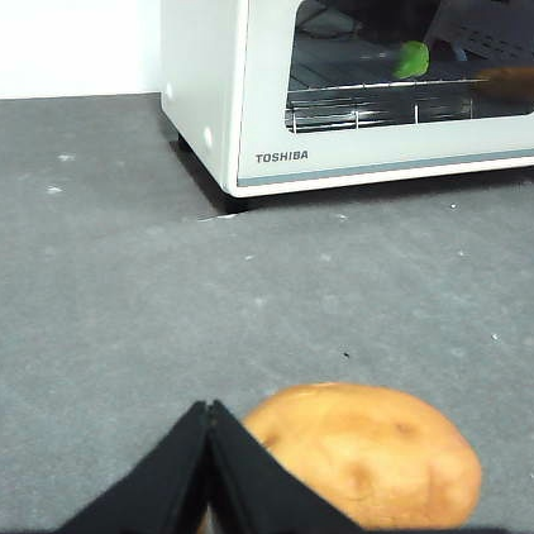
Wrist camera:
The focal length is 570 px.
Q: hmm, the potato... left of my hand or right?
A: Right.
Q: Need the vertical delta between the gripper's pointing axis and the potato in end-effector coordinates.
A: Down 0.042 meters.
Q: How far is the oven from the end of the gripper fingers?
A: 0.356 meters.
